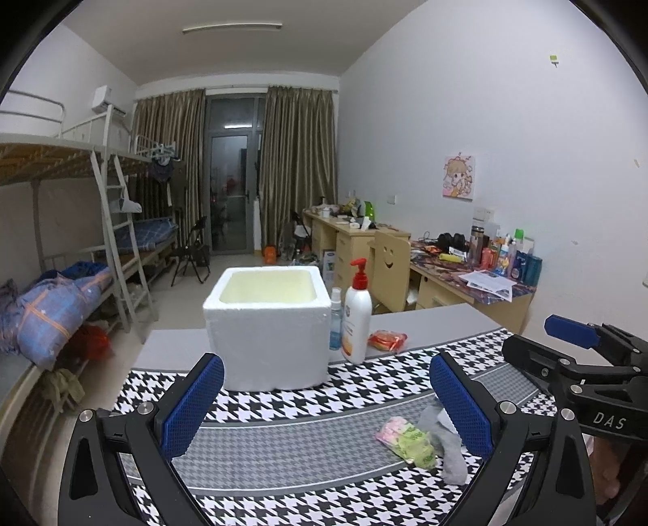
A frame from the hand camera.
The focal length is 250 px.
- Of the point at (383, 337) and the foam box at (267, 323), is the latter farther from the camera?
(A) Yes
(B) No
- B
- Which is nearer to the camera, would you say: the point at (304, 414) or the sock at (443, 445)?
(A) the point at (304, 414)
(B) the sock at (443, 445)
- B
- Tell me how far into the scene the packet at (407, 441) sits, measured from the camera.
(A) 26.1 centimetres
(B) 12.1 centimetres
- A
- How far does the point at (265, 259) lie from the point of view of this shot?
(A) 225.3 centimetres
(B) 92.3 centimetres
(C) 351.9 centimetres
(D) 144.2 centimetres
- C
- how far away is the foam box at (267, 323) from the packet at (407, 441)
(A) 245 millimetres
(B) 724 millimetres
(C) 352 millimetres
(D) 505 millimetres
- A
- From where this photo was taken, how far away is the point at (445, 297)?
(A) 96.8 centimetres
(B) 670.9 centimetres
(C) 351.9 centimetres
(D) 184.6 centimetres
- A
